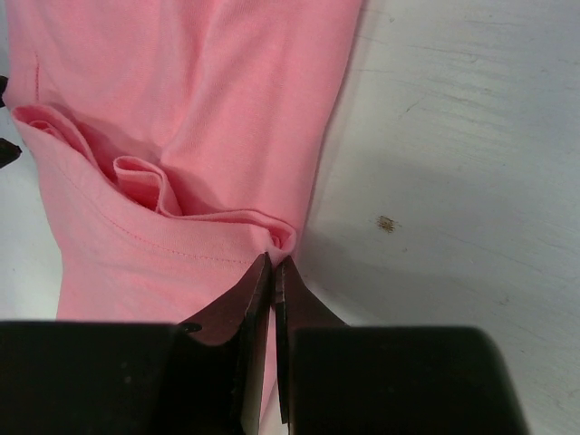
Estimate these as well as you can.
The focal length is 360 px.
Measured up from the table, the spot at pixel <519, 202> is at 0 millimeters.
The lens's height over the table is 117 millimeters.
